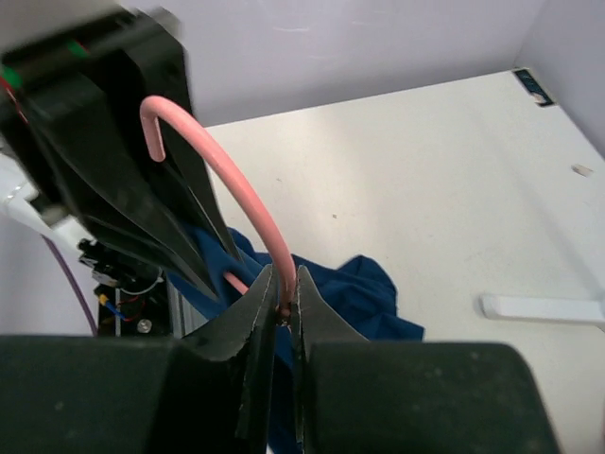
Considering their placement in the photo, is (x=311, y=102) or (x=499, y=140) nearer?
(x=499, y=140)

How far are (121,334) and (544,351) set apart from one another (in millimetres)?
573

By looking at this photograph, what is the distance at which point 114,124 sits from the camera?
139 mm

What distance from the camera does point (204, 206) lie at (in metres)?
0.18

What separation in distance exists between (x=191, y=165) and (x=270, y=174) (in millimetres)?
474

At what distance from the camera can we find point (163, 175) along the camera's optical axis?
0.18 meters

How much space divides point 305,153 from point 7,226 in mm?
514

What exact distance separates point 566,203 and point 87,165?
2.260 ft

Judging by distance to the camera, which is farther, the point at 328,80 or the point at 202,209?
the point at 328,80

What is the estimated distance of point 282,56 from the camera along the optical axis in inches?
25.48

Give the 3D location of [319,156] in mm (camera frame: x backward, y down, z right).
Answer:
(-659, -135, 29)

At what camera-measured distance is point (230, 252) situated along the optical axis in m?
0.19

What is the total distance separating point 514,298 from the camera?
0.50 m

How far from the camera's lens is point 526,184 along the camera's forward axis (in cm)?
61.9

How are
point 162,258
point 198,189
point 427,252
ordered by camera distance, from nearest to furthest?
point 198,189 < point 162,258 < point 427,252

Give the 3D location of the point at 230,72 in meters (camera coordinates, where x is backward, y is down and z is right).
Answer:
(-0.650, -0.283, -0.128)

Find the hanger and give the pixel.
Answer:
[248,194]

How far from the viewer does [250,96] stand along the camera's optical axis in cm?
70.5
